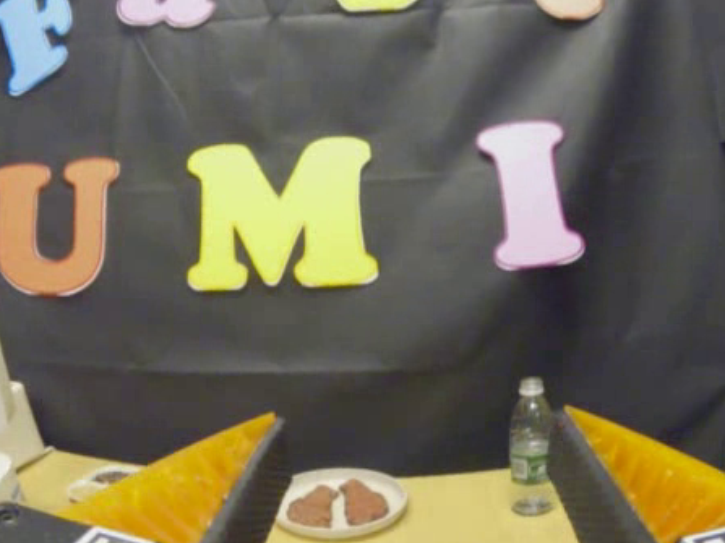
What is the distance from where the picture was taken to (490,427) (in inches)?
35.82

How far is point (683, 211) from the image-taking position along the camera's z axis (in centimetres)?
88.5

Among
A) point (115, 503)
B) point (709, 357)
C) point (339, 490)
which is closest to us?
point (115, 503)

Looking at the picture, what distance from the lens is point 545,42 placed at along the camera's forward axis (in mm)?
921

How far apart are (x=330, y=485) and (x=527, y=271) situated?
0.537 m

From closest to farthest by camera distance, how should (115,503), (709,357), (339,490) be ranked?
(115,503) < (339,490) < (709,357)

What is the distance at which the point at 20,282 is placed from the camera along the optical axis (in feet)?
2.987

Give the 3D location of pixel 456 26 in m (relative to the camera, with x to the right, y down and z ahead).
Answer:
(0.184, -0.557, 0.932)

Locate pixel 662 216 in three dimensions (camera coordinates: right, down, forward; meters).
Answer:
(0.583, -0.110, 0.893)

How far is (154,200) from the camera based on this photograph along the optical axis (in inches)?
37.00

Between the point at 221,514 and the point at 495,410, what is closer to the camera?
the point at 221,514

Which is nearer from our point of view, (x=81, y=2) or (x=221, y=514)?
(x=221, y=514)

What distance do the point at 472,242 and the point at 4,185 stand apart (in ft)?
3.204

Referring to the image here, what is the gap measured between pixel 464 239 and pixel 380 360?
28.7 centimetres

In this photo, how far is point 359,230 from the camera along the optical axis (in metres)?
0.938

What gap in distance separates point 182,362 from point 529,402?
0.623 meters

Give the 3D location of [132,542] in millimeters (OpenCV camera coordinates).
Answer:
(-42, 56, 76)

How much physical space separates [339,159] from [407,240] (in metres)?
0.213

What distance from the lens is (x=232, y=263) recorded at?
0.942m

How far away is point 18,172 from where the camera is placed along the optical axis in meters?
0.914

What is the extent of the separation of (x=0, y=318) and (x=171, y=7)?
2.708 feet

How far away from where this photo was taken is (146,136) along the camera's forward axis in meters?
0.938

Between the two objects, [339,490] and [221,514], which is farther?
[339,490]
